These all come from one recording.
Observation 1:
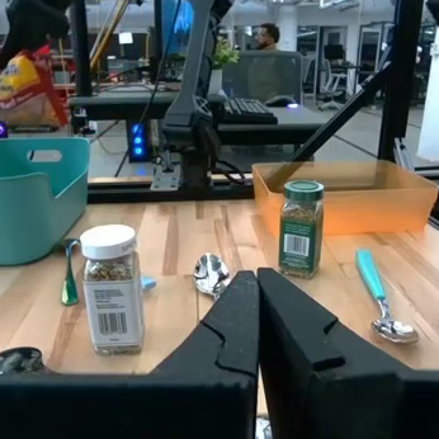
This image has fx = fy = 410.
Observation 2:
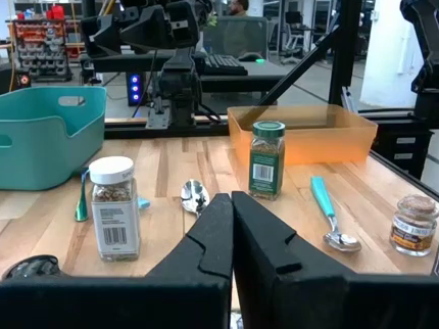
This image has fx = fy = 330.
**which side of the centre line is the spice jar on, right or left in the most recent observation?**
Left.

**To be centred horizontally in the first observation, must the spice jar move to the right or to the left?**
Right.

